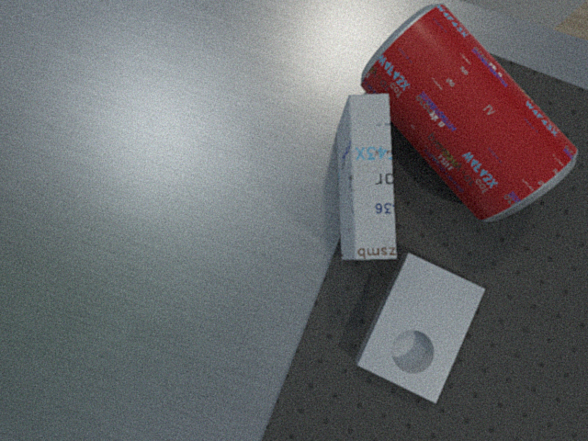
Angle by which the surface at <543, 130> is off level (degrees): 22
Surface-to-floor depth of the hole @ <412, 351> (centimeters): 1
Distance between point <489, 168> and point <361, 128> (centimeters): 7
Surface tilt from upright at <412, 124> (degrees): 18
